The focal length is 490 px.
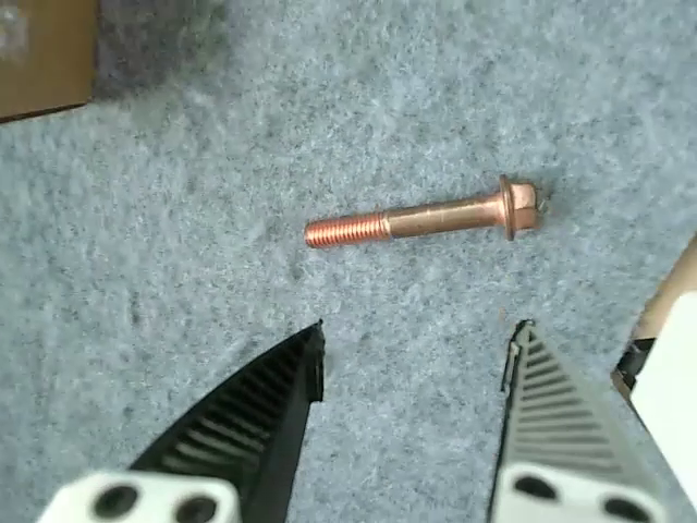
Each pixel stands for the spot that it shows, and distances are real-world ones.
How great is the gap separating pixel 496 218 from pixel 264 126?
81 mm

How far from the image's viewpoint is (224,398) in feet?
0.328

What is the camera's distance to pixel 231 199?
0.174m

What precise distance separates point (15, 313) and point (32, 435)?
0.227 feet

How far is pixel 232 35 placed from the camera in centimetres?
15.3

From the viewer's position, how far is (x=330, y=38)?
149 mm

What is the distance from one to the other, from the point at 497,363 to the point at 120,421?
168 millimetres

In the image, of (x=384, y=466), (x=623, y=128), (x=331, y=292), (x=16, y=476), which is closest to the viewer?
(x=623, y=128)

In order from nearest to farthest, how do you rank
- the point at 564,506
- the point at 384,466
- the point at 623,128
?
the point at 564,506
the point at 623,128
the point at 384,466

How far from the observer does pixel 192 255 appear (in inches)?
7.29

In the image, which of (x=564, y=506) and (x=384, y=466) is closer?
(x=564, y=506)

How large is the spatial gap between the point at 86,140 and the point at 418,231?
0.395 ft

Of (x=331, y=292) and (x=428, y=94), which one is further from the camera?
(x=331, y=292)

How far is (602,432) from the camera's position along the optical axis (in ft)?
0.280

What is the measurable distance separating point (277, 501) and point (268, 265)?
10.1 centimetres

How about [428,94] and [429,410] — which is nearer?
[428,94]

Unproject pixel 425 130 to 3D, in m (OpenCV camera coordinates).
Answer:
(0.024, -0.041, 0.155)

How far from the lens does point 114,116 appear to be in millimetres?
168

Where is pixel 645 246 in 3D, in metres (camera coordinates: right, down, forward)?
(0.096, -0.005, 0.160)

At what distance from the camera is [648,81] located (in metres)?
0.142

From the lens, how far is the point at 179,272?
18.9 cm

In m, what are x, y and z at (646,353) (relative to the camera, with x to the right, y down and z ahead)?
(0.105, 0.032, 0.173)

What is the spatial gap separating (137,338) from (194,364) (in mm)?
26
